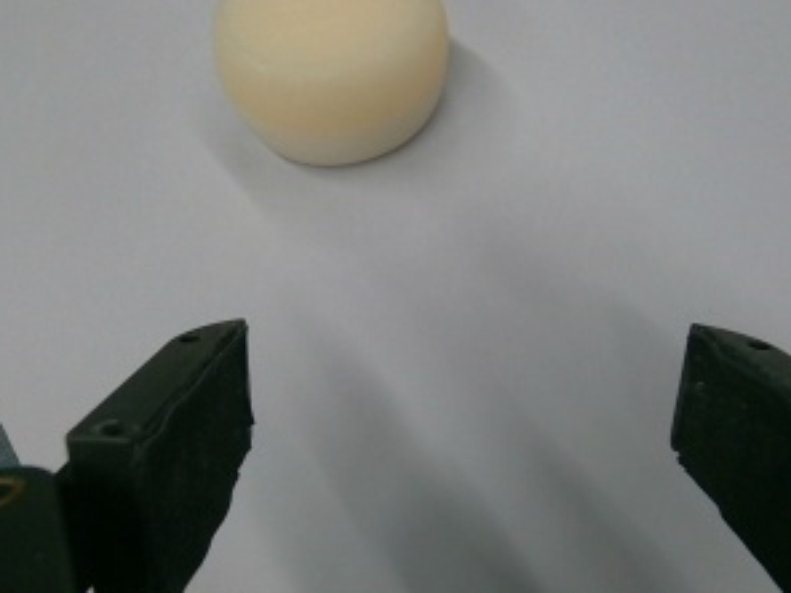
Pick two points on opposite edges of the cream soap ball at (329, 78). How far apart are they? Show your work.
Physical span ~ 6.1 cm
Edge pixels: (223, 78), (444, 78)
Span in pixels = 444 - 223 = 221 px
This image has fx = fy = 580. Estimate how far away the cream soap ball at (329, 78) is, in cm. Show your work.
Distance from the camera = focal length * physical span / span in pixels = 580 * 6.1 / 221 = 16.0 cm
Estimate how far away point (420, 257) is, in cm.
15.9
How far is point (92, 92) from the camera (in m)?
0.20
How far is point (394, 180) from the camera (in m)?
0.17
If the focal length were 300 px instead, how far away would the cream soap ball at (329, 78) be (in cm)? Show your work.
Distance from the camera = focal length * physical span / span in pixels = 300 * 6.1 / 221 = 8.3 cm
